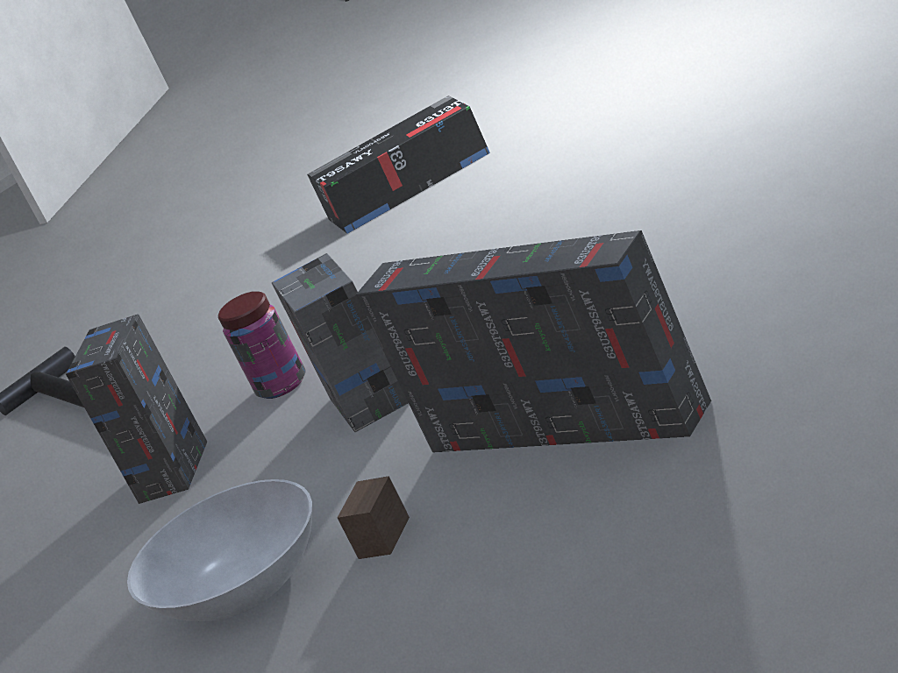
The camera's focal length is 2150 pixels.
Depth estimate for the box at (340, 342), please.
Roughly 2.16 m

Give the depth of the jar at (261, 345) relative to the camera.
Roughly 2.30 m

Distance of the bowl at (224, 552) from the lens?
Roughly 2.07 m

The box at (340, 342) to the jar at (261, 345), how far?
Roughly 0.17 m

Please estimate how far the surface at (280, 286) lies from the surface at (816, 556).
Roughly 0.72 m

